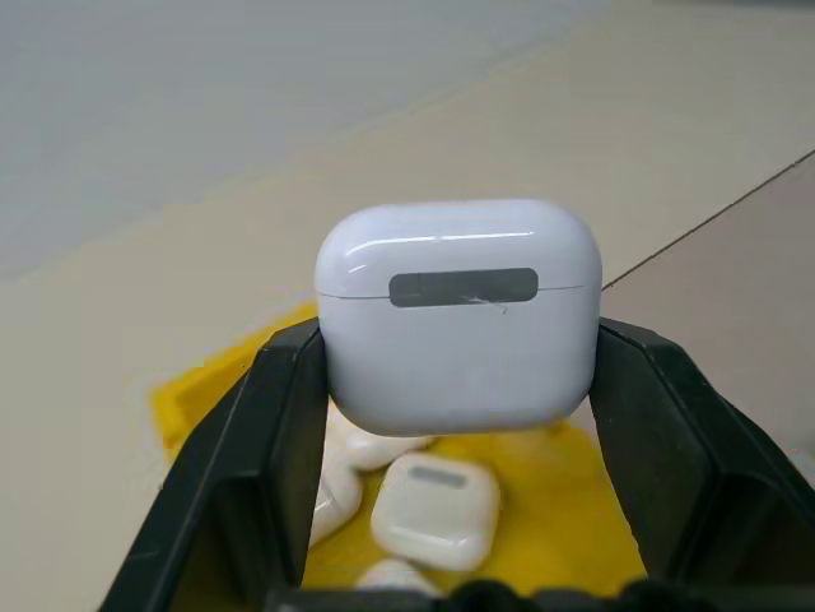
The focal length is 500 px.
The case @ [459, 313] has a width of 5 centimetres.
